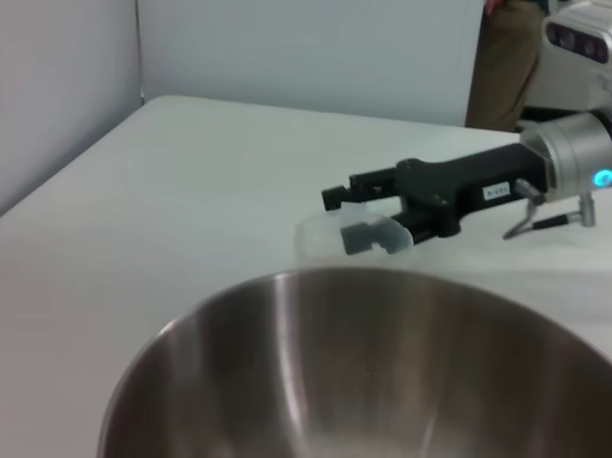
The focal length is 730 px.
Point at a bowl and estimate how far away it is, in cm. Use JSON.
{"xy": [317, 362], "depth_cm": 37.3}
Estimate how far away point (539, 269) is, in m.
0.546
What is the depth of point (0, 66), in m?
0.601
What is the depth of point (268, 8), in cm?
81.2
